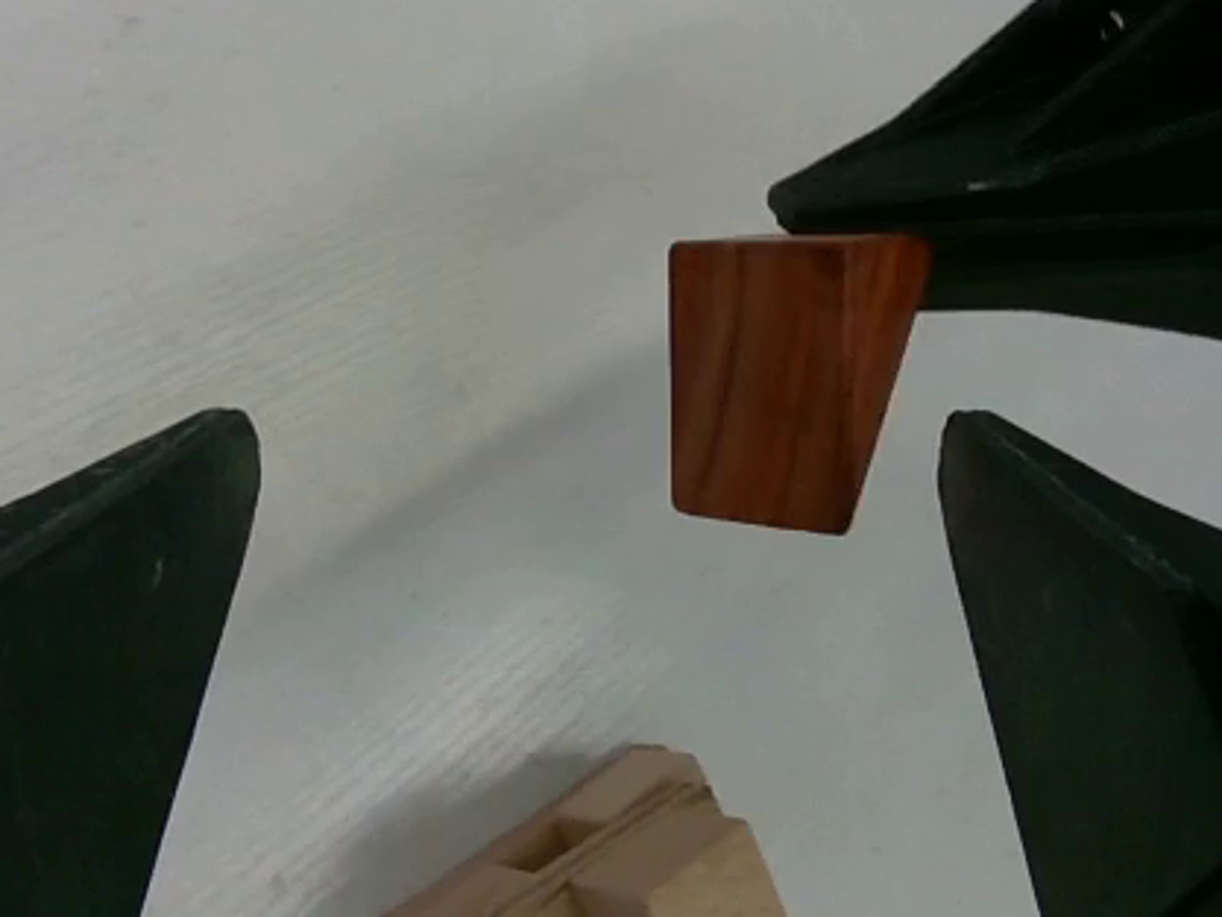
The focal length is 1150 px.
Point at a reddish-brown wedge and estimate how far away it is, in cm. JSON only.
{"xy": [789, 326], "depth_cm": 16.6}
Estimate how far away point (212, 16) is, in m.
0.326
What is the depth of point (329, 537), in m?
0.299
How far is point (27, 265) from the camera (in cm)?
27.9
